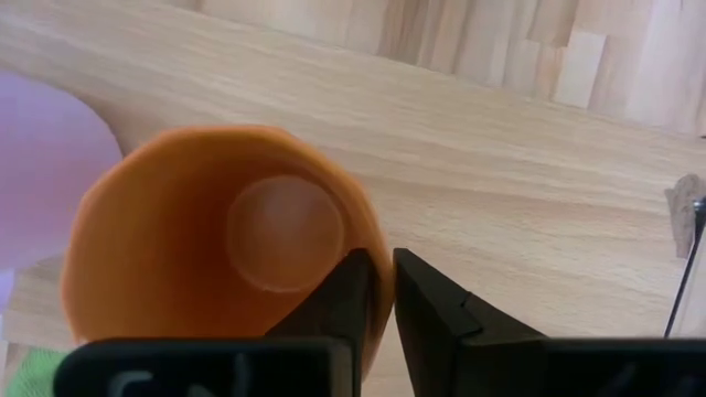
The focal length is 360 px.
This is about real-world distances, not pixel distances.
Straight-line distance, the spot at (350,94) to the spot at (419,308): 14.0cm.
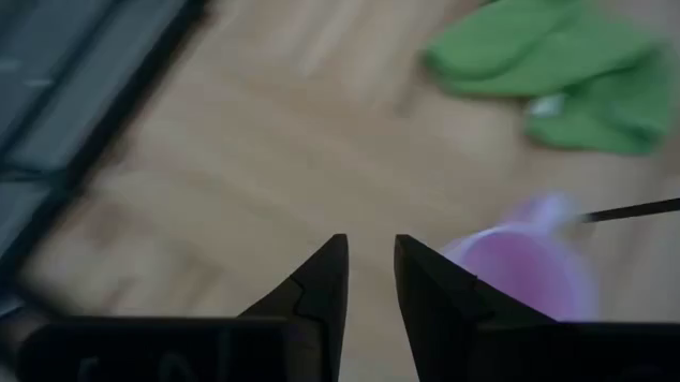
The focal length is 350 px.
Straight-line distance, the spot at (444,283) to the spot at (87,200): 41.5cm.
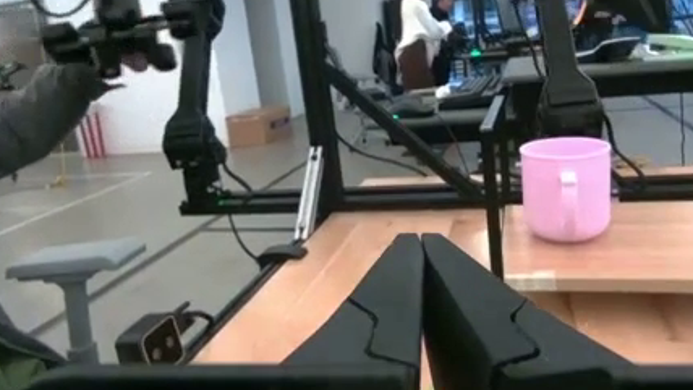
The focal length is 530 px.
Straight-line distance, the spot at (316,169) to the spot at (237,0): 510.8cm.
